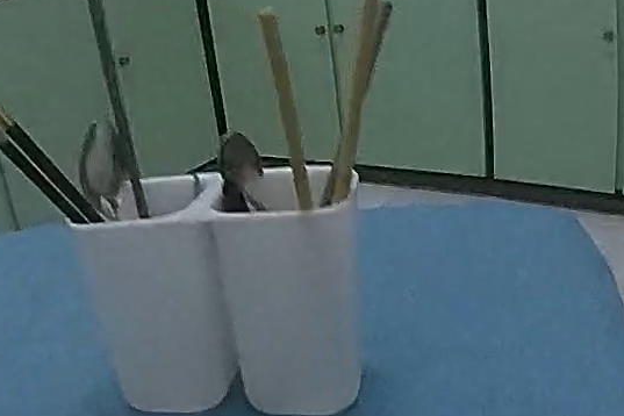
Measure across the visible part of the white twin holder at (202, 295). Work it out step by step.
True span ≈ 14.6 cm
Edges: (89, 294), (356, 290)
Apparent span = √((356 - 89)² + (294 - 290)²) = 267 px
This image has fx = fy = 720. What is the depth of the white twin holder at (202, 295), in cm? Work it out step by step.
Distance from the camera = focal length × true span / apparent span = 720 × 14.6 / 267 = 39.4 cm
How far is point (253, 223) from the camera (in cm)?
34.3
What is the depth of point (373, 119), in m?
2.042
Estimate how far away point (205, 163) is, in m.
2.384
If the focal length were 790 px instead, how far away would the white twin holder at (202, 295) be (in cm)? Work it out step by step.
Distance from the camera = focal length × true span / apparent span = 790 × 14.6 / 267 = 43.2 cm
